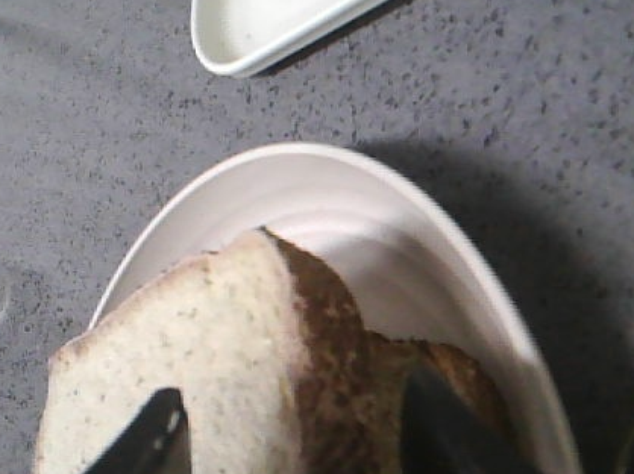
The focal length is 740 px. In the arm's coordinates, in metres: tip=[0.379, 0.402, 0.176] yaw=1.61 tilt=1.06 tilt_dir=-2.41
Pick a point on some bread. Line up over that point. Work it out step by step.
Bread: at (249, 326)
Going straight down, the gripper lands at: (350, 440)
Error right in the image ≈ -0.027 m
Error up in the image ≈ 0.024 m
Image right, in the arm's axes = (cos(yaw), sin(yaw)) = (cos(1.61), sin(1.61)) = (-0.039, 0.999)
Image up, in the arm's axes = (-sin(yaw), cos(yaw)) = (-0.999, -0.039)
Move = error right * image right + error up * image up = -0.027 * (-0.039, 0.999) + 0.024 * (-0.999, -0.039) = (-0.023, -0.028) m
Goal = tip + move = (0.379, 0.402) + (-0.023, -0.028) = (0.356, 0.374) m
Distance to move = sqrt((-0.023)^2 + (-0.028)^2) = 0.036 m
Lined up already (within 0.02 m)? 0.036 >= 0.02, so no
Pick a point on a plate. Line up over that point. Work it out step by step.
Plate: at (417, 279)
Going straight down, the gripper lands at: (350, 440)
Error right in the image ≈ -0.017 m (measured in the arm's xy plane; from this camera angle, the point appears right of the landing spot)
Error up in the image ≈ 0.040 m
Image right, in the arm's axes = (cos(yaw), sin(yaw)) = (cos(1.61), sin(1.61)) = (-0.039, 0.999)
Image up, in the arm's axes = (-sin(yaw), cos(yaw)) = (-0.999, -0.039)
Move = error right * image right + error up * image up = -0.017 * (-0.039, 0.999) + 0.040 * (-0.999, -0.039) = (-0.039, -0.019) m
Goal = tip + move = (0.379, 0.402) + (-0.039, -0.019) = (0.340, 0.383) m
Distance to move = sqrt((-0.039)^2 + (-0.019)^2) = 0.043 m
Lined up already (within 0.02 m)? 0.043 >= 0.02, so no
